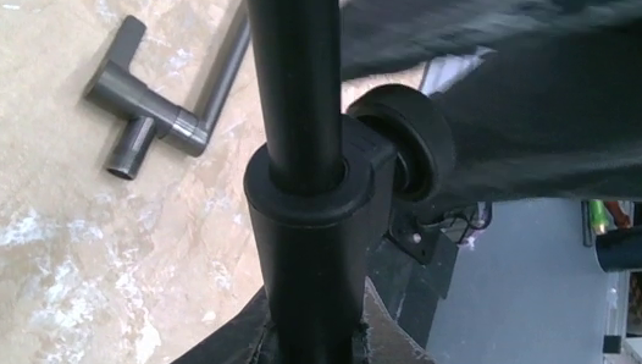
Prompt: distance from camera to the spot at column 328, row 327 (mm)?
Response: 94 mm

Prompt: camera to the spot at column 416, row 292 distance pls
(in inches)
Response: 20.6 in

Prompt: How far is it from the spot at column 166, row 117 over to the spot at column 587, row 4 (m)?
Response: 0.321 m

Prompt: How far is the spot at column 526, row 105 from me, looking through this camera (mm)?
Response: 101 mm

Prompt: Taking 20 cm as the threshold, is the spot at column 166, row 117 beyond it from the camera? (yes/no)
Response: yes

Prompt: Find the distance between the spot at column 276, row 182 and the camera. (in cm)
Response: 7.6 cm

